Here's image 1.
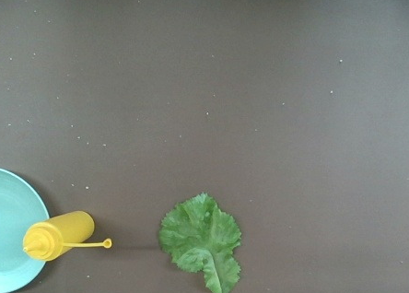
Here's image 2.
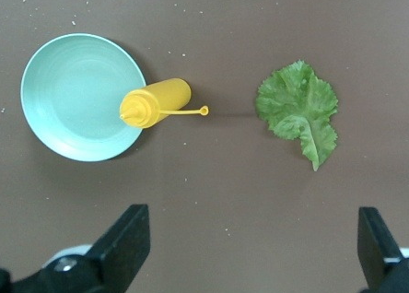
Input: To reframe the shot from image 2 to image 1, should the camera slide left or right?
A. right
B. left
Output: A. right
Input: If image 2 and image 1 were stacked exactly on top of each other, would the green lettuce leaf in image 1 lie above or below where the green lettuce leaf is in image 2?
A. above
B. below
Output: B. below
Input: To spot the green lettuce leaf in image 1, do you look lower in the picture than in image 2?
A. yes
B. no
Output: A. yes
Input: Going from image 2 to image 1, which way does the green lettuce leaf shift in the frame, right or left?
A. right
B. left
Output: B. left
